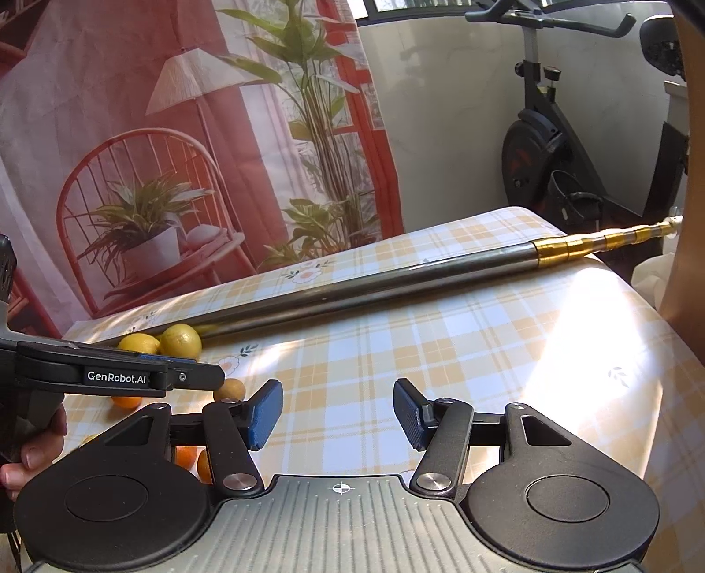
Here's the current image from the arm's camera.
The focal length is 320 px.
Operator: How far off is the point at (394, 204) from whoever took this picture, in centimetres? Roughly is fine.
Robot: ~97 centimetres.
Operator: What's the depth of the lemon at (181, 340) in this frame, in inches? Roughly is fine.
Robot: ~12 inches.
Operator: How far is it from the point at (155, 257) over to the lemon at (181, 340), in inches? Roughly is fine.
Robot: ~18 inches.
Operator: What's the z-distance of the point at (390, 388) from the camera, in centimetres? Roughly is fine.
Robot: ~24 centimetres.
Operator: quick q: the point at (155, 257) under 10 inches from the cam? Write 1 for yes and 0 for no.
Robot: 0
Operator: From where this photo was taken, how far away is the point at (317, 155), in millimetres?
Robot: ~791 millimetres.
